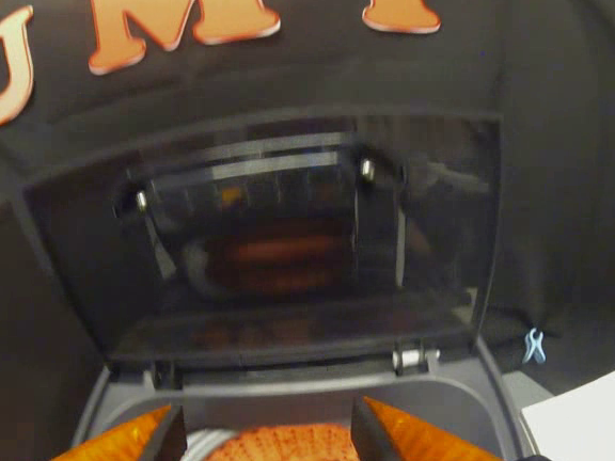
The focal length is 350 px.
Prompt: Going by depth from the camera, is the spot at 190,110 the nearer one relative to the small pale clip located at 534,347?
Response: yes

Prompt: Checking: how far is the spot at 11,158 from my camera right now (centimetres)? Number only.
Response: 57.9

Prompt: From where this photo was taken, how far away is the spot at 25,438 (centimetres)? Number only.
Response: 17.2

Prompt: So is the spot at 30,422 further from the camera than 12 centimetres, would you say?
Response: yes

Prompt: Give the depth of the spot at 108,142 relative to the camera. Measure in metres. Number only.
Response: 0.592

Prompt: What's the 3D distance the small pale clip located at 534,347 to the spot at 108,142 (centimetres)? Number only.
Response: 141.0

